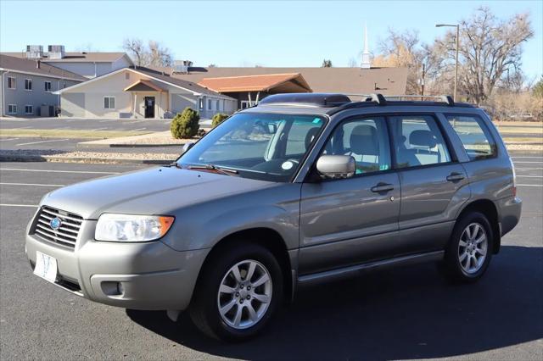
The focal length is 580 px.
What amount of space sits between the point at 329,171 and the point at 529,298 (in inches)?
101

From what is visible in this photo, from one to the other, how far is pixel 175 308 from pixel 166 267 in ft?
1.12

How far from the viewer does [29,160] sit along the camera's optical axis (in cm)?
1828

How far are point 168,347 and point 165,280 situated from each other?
0.64 m

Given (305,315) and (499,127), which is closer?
(305,315)

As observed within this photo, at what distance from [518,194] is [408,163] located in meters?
8.08

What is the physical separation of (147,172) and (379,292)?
8.26ft

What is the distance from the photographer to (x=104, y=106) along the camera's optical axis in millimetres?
59688

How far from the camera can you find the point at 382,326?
4.79 meters

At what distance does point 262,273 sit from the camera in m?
4.45

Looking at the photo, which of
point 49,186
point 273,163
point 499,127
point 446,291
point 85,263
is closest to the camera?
point 85,263

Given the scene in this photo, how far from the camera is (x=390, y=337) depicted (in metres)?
4.55

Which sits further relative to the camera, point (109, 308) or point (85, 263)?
point (109, 308)

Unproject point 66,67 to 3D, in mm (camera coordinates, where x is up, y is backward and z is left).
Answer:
(15220, -78500, 27533)

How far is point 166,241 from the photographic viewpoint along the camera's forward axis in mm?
3922

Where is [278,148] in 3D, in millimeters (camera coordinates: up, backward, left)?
(285, -5234, -65)

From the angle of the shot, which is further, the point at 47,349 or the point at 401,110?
the point at 401,110

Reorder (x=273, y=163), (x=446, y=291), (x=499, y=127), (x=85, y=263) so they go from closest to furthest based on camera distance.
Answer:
(x=85, y=263) → (x=273, y=163) → (x=446, y=291) → (x=499, y=127)

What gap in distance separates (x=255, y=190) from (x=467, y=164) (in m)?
2.66

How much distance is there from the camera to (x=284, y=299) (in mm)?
4840

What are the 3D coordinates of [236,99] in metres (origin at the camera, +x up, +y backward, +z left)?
(9.34, -67.31, 4.06)

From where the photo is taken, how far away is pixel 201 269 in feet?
13.6

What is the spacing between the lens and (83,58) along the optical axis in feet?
262
